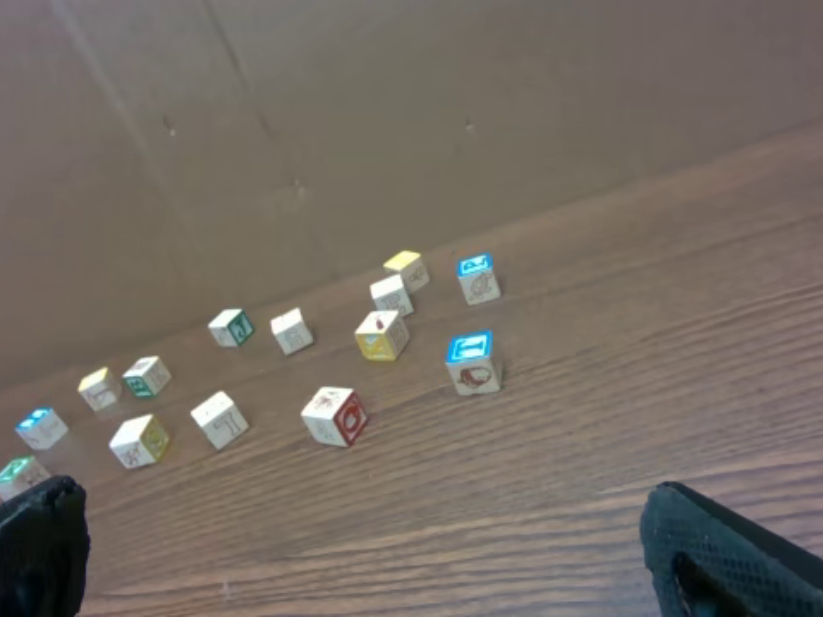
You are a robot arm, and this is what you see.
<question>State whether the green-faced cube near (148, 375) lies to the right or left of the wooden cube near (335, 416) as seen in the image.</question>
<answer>left</answer>
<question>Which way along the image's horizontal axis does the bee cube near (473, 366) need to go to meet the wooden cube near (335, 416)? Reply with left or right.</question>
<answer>left</answer>
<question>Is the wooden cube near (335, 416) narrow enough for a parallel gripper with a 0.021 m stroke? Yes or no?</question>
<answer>no</answer>
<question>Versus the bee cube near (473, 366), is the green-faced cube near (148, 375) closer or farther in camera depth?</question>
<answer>farther</answer>
